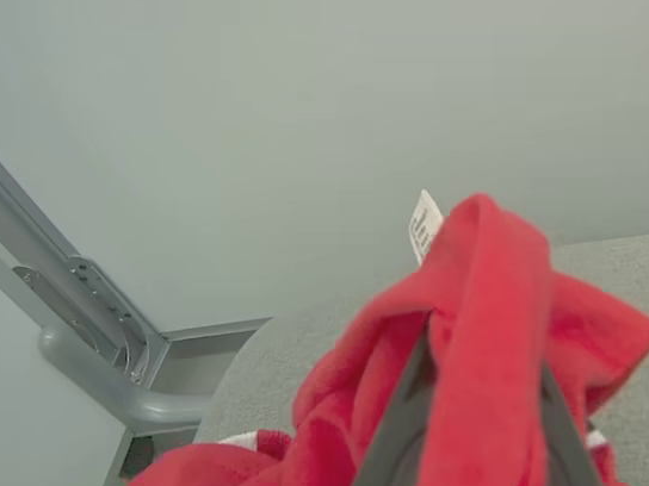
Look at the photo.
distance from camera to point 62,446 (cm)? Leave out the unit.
67.8
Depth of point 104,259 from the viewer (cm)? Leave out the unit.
78.6
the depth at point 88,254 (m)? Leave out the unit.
0.785
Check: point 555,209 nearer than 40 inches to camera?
yes
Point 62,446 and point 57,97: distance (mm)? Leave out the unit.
366
